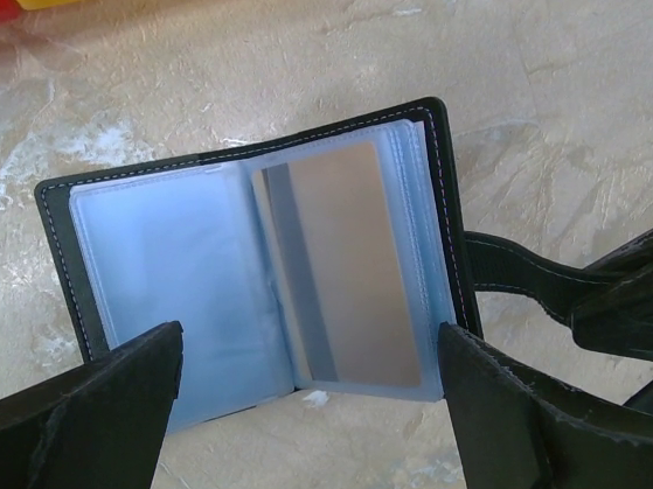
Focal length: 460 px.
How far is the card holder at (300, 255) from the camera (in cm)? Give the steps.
Physical size: about 9.9 cm
Edge pixels: (239, 149), (291, 391)
Apparent size = sqrt((291 - 239)^2 + (391 - 149)^2) = 248 px
Depth = focal length * physical size / apparent size = 460 * 9.9 / 248 = 18.4 cm
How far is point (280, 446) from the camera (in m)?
0.20
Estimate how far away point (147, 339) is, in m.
0.13
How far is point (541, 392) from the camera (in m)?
0.09
